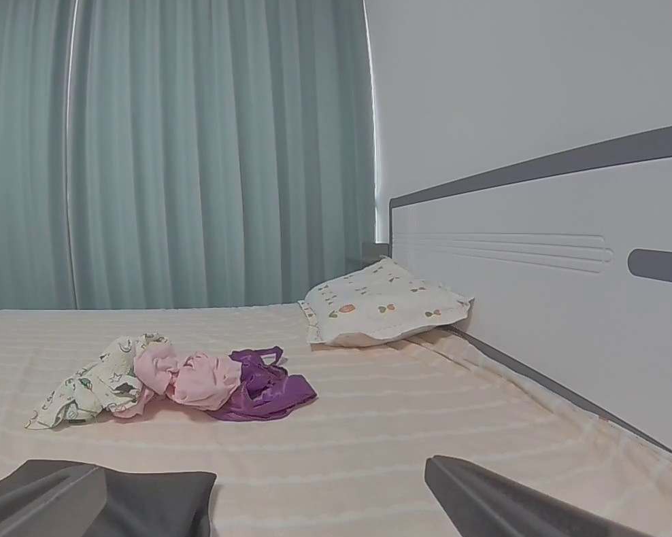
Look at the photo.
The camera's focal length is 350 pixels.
Between the spot at pixel x=462, y=25 and the spot at pixel x=93, y=279, the one that comes first in depth is the spot at pixel x=462, y=25.
Between the spot at pixel x=363, y=147 and the spot at pixel x=536, y=145, the one that comes first in depth is the spot at pixel x=536, y=145.
Between the spot at pixel x=334, y=108 and the spot at pixel x=298, y=357, the one that comes first in depth is the spot at pixel x=298, y=357.
The scene depth at the spot at pixel x=504, y=464 is 43.8 cm.
The direct distance between the spot at pixel x=334, y=108 and the spot at pixel x=363, y=147 works out to 26.0 cm.
